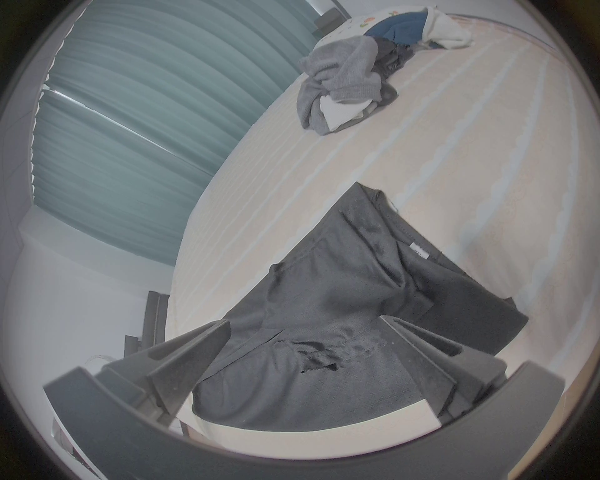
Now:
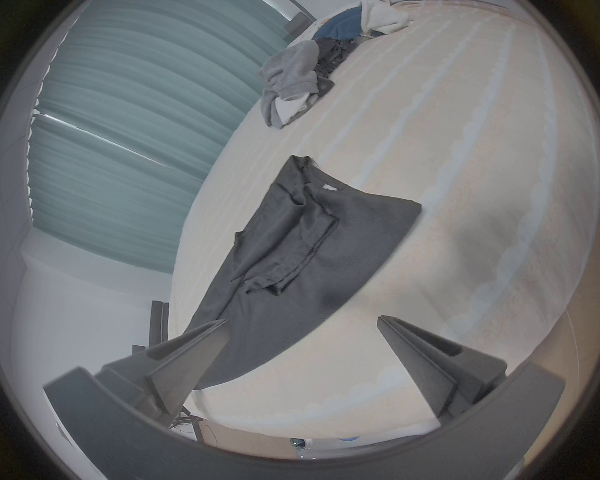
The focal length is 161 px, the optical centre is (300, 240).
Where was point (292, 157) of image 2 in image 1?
[357, 185]
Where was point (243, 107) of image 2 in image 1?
[262, 99]
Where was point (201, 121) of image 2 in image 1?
[217, 111]
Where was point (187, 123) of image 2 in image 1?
[202, 111]
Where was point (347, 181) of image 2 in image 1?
[442, 248]
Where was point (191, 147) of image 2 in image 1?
[204, 137]
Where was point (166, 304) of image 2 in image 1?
[163, 296]
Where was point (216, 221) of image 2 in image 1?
[231, 232]
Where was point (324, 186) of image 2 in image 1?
[412, 246]
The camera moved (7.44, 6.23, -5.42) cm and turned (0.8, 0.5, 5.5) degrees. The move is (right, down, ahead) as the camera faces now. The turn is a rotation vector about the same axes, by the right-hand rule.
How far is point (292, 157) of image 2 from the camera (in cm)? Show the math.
Same point in image 1: (357, 185)
Lens distortion: too large to triangulate
Estimated depth ≈ 23.8 cm
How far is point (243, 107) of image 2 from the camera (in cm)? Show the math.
Same point in image 1: (262, 99)
Lens distortion: too large to triangulate
Estimated depth ≈ 110.6 cm
